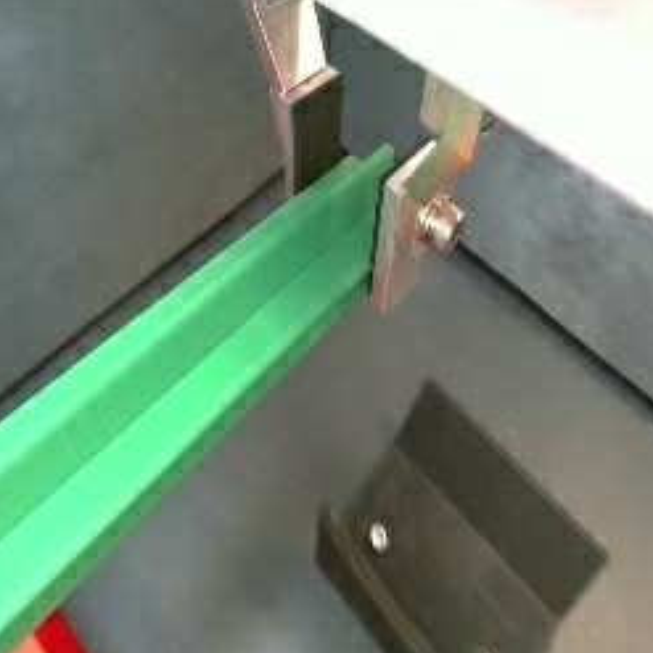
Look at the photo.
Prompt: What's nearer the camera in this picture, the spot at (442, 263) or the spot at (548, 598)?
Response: the spot at (548, 598)

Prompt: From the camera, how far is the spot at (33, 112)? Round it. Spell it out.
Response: twenty-eight centimetres

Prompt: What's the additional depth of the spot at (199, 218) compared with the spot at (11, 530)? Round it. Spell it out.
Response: twenty-five centimetres

